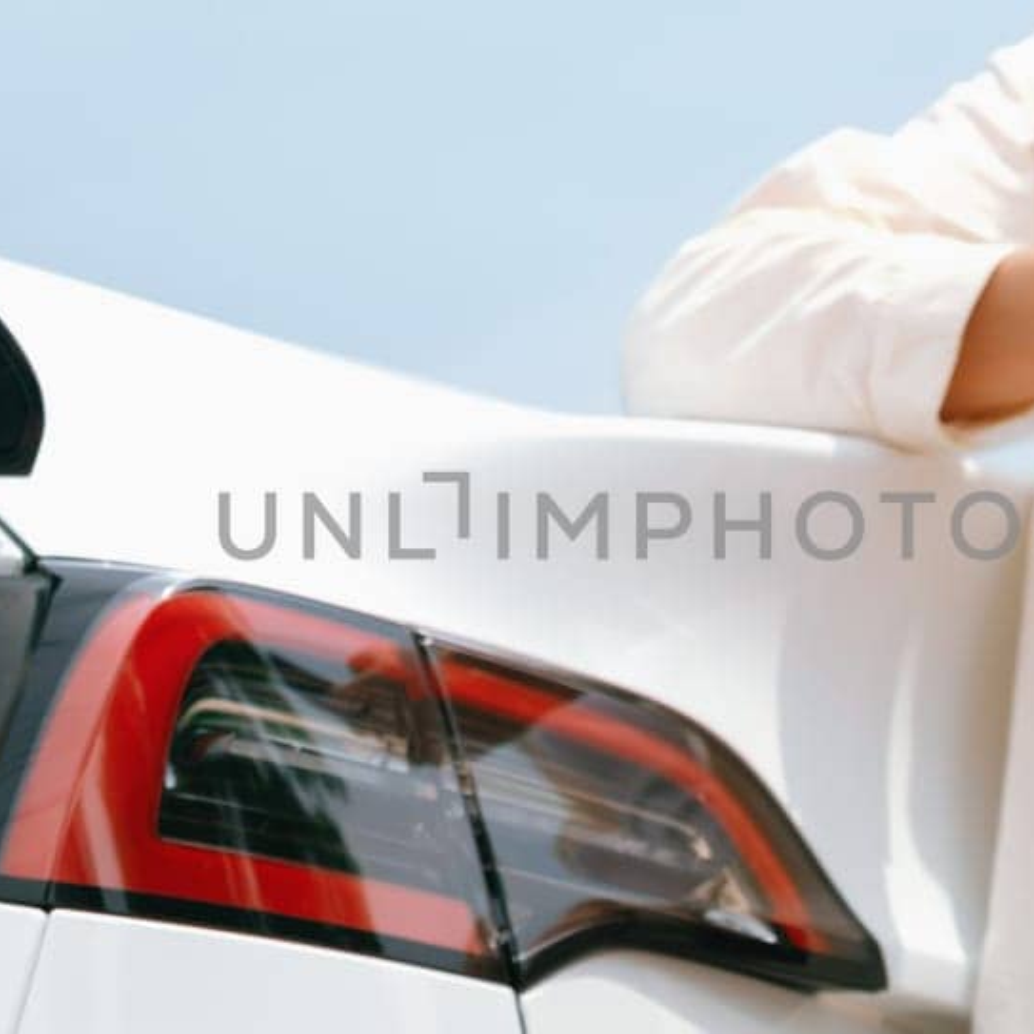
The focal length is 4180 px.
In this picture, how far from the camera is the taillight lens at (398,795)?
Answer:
1.76 m.
